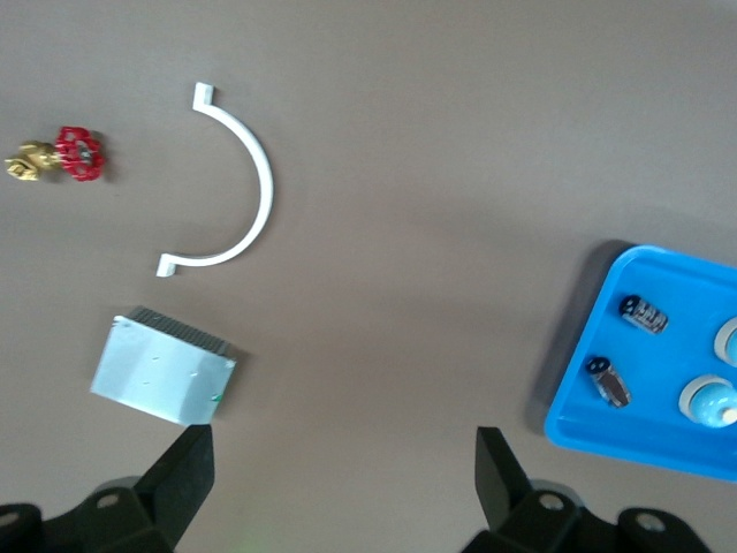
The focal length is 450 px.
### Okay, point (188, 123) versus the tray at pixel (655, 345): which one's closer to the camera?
point (188, 123)

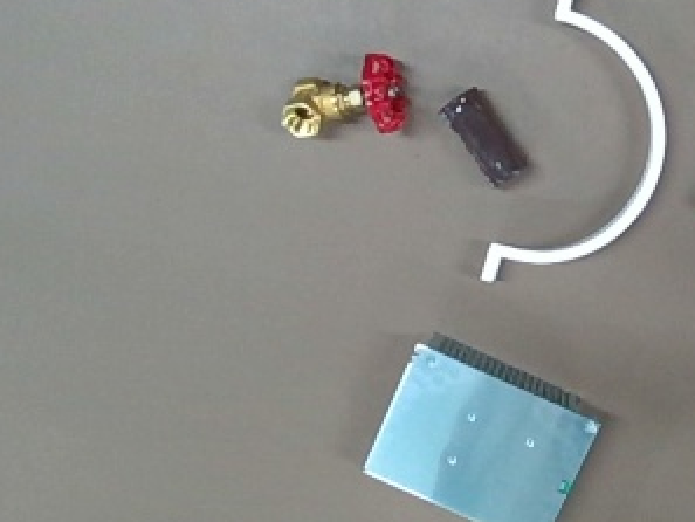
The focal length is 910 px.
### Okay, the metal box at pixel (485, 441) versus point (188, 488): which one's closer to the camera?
metal box at pixel (485, 441)

